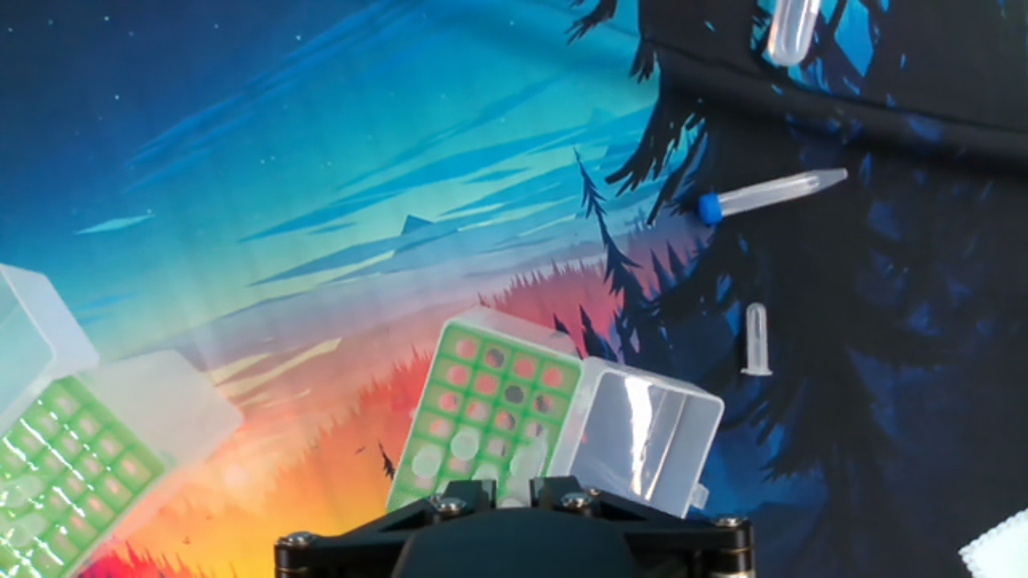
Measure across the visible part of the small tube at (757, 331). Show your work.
Real size: about 5.3 cm
Endpoints: (757, 304), (757, 374)
Apparent size = 374 - 304 = 70 px
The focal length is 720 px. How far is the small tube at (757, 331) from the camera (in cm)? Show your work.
Depth = focal length * real size / apparent size = 720 * 5.3 / 70 = 54.5 cm
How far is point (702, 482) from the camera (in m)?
0.559
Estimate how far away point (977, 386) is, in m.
0.542
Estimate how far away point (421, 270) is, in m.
0.554
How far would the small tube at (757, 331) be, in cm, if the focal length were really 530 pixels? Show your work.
Depth = focal length * real size / apparent size = 530 * 5.3 / 70 = 40.1 cm
